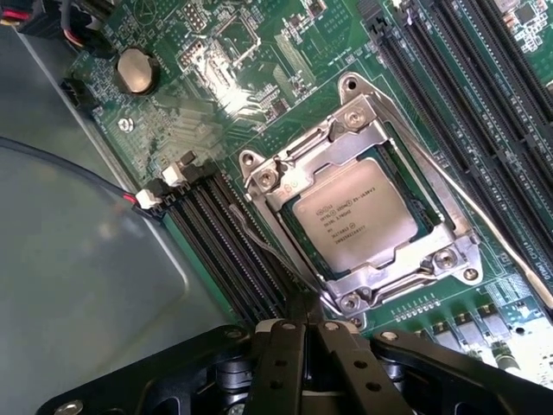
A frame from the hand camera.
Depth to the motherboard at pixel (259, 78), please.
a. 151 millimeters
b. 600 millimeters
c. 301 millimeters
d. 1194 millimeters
a. 151 millimeters
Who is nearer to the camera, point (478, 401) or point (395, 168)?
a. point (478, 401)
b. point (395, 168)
a. point (478, 401)
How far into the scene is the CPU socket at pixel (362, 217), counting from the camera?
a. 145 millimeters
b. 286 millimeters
a. 145 millimeters
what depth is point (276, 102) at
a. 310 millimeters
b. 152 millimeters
b. 152 millimeters
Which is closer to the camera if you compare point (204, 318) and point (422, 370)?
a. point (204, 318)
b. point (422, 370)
b. point (422, 370)
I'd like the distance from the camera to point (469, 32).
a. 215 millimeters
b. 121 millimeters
b. 121 millimeters
